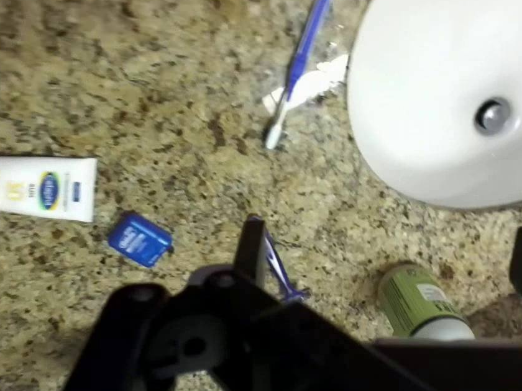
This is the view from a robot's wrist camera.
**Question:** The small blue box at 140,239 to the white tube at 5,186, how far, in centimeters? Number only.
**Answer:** 12.4

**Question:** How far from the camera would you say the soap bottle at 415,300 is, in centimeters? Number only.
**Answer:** 47.5

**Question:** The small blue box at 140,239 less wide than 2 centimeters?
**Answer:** No

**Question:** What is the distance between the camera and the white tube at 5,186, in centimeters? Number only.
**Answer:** 40.5

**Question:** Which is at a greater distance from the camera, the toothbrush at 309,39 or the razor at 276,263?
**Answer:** razor

